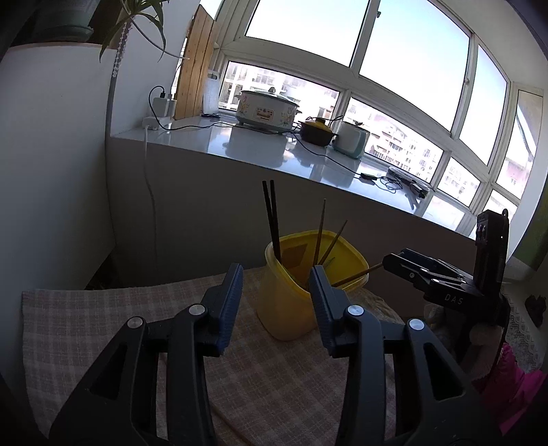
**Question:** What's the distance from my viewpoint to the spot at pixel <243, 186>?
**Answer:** Around 409 mm.

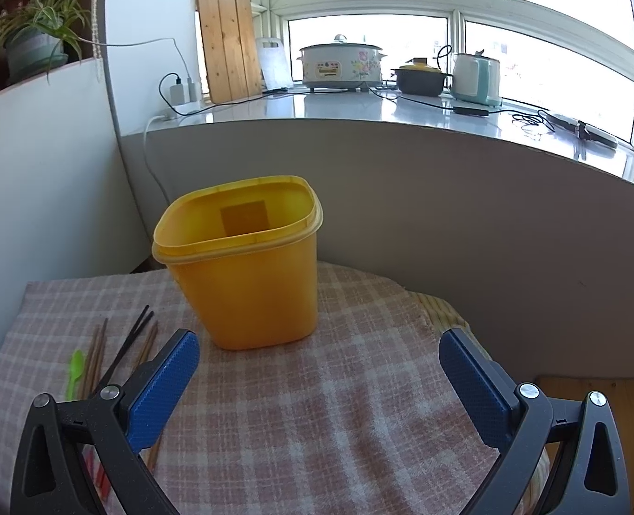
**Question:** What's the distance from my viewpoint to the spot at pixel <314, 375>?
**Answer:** Around 251 mm.

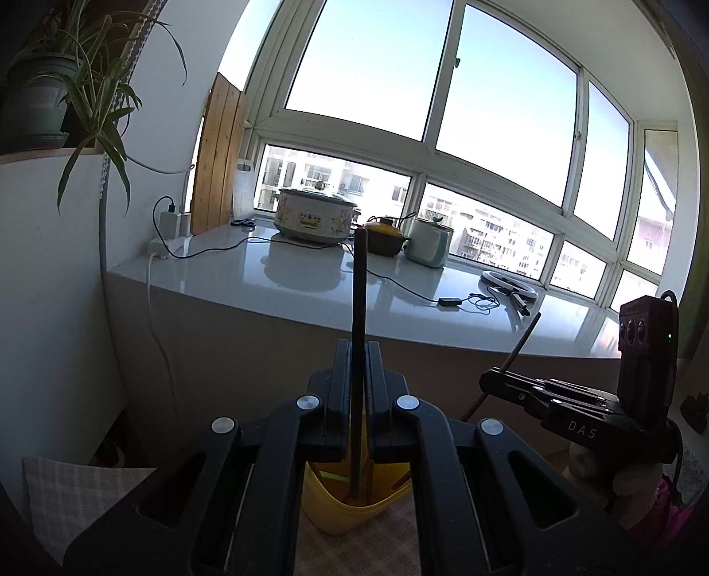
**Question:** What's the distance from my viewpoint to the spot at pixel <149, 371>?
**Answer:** Around 388 mm.

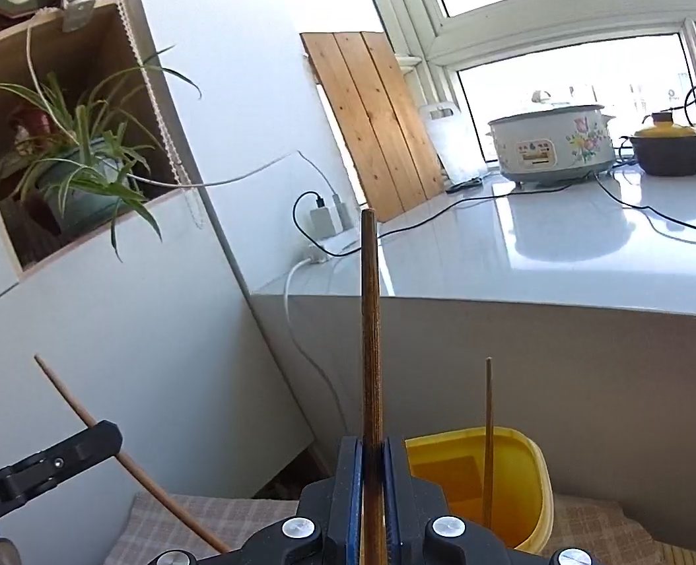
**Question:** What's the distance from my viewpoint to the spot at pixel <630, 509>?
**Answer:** Around 292 mm.

